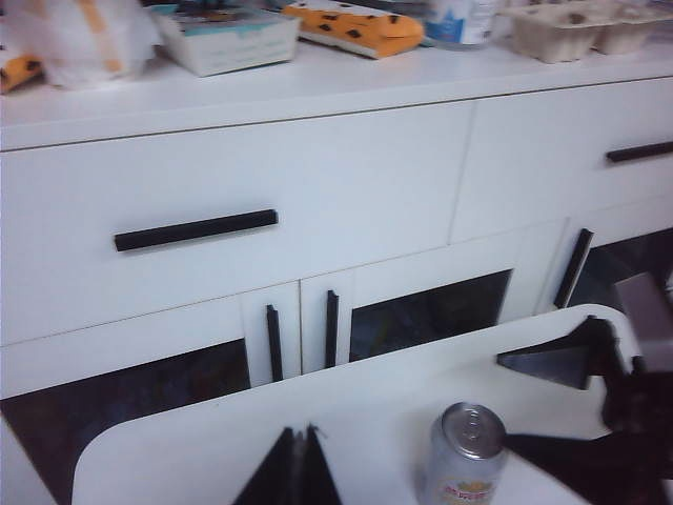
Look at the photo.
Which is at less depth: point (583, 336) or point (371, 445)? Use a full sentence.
Between point (583, 336) and point (371, 445), the one more in the foreground is point (583, 336).
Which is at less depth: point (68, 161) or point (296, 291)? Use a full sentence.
Between point (68, 161) and point (296, 291), the one more in the foreground is point (68, 161).
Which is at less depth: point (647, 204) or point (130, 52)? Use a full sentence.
Between point (647, 204) and point (130, 52), the one more in the foreground is point (130, 52).
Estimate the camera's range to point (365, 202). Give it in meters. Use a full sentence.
The estimated depth of point (365, 202) from the camera is 0.528 m.
